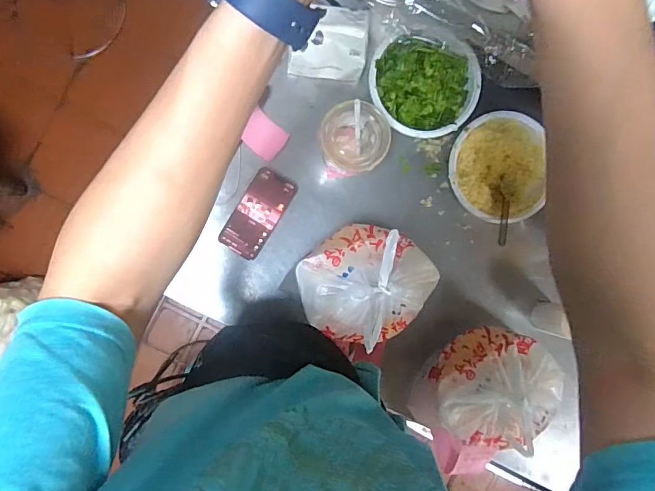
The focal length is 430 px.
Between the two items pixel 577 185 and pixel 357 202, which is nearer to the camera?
pixel 577 185

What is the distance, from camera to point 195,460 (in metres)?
0.284

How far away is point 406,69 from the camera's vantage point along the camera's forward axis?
0.670 meters

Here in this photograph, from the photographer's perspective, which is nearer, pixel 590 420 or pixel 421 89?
pixel 590 420

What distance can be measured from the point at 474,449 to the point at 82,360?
59.3 cm

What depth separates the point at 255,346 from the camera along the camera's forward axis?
1.849ft

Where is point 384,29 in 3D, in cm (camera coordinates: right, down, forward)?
(8.6, -33.1, 67.9)

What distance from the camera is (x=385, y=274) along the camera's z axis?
1.871ft

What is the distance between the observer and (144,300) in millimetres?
297

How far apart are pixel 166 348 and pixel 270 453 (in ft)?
4.275

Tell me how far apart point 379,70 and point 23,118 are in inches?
56.98

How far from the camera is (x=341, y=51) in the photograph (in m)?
0.666

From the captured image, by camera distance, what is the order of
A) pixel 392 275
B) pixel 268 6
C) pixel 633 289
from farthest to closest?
pixel 392 275, pixel 633 289, pixel 268 6

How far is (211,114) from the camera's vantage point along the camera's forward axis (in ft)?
0.837

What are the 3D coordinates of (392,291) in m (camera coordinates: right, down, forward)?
(0.088, 0.062, 0.587)

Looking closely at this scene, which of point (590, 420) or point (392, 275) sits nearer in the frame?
point (590, 420)

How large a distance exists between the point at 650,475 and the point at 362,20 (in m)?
0.648

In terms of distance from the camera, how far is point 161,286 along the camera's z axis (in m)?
0.307

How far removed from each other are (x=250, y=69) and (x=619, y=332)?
0.882ft

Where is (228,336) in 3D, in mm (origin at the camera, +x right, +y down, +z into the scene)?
(-137, 125, 584)

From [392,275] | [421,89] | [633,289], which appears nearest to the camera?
[633,289]

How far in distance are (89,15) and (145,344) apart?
111.8cm

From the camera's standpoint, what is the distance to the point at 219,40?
23.4cm
